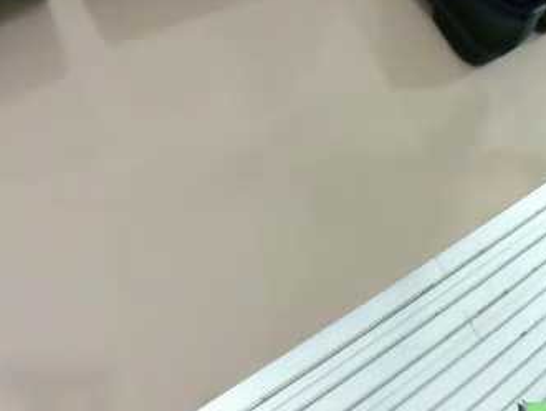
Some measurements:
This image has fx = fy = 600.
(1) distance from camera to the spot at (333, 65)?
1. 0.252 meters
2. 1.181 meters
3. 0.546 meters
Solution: 3. 0.546 meters
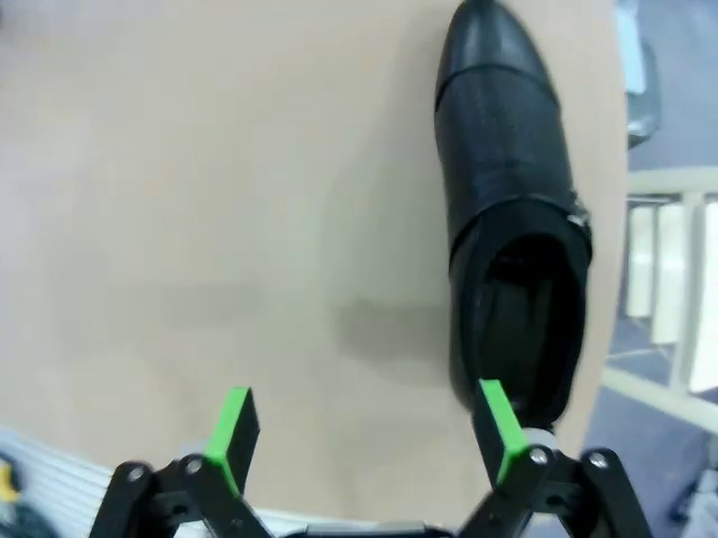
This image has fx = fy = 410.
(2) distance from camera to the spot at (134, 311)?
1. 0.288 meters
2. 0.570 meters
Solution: 1. 0.288 meters
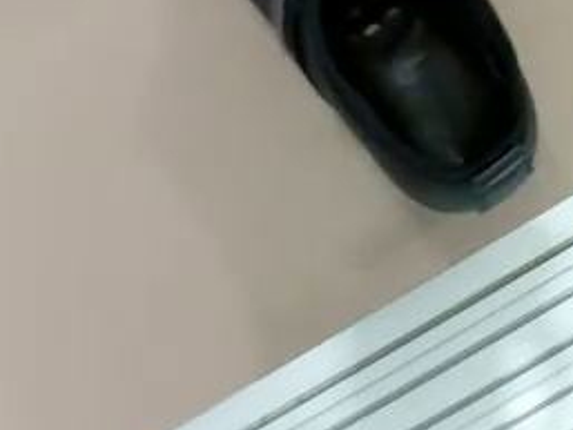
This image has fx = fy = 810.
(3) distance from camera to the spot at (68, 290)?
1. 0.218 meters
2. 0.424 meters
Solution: 2. 0.424 meters
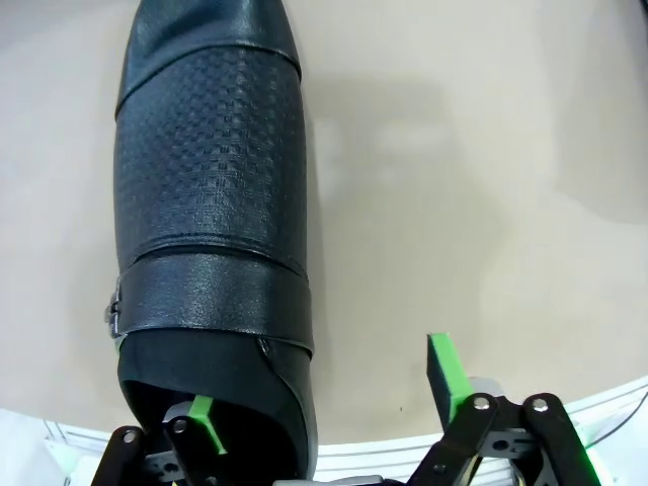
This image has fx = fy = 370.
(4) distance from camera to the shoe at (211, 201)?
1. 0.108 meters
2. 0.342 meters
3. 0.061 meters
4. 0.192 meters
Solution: 1. 0.108 meters
